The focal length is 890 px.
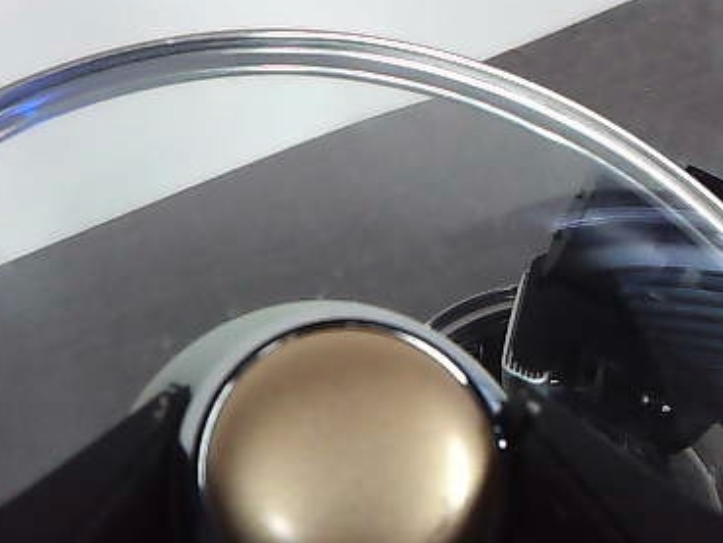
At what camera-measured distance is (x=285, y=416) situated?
11.3cm

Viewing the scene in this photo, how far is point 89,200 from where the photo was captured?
0.93 m

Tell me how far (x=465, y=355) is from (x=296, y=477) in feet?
0.09

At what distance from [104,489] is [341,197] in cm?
81.1

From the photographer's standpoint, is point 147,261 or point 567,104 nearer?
point 567,104

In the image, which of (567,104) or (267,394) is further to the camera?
(567,104)

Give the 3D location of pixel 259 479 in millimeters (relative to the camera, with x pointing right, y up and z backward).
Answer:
(-13, -26, -111)

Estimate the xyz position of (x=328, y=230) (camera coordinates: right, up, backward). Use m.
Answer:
(-0.033, 0.041, -0.872)

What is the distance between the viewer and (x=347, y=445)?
4.44 inches

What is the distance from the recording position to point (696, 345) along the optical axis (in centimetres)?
32.4

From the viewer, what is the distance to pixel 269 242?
0.88m

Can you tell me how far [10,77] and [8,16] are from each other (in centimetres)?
6.2

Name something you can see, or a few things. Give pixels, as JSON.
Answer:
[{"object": "glass lid", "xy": [294, 193]}]

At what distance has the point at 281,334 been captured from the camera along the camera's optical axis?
118 mm

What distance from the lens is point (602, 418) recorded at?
1.159ft

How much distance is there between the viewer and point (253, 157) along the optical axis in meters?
0.98

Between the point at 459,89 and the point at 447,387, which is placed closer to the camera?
the point at 447,387

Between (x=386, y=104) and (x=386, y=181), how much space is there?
13.2 centimetres
